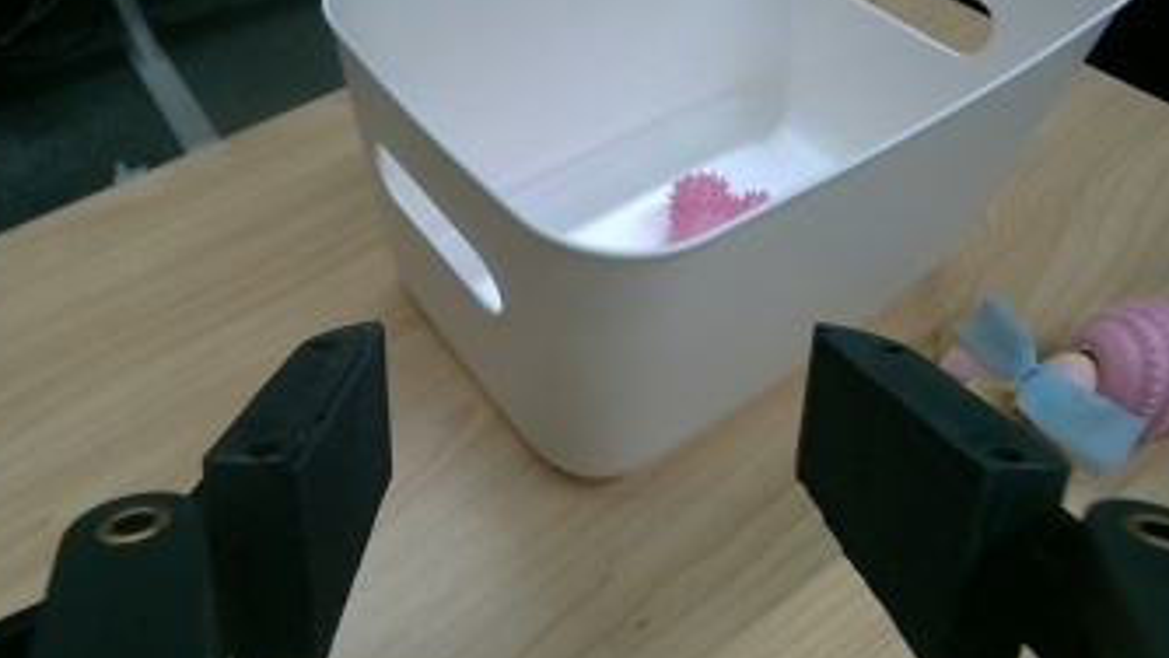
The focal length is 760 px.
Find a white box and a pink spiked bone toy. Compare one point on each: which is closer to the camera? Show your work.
White box: pixel (589, 57), depth ≈ 37.6 cm
Pink spiked bone toy: pixel (1156, 369), depth ≈ 28.5 cm
Depths: 28.5 < 37.6
Answer: pink spiked bone toy
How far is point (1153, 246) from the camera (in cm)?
38.7
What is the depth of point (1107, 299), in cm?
36.7
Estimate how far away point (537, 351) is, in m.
0.24
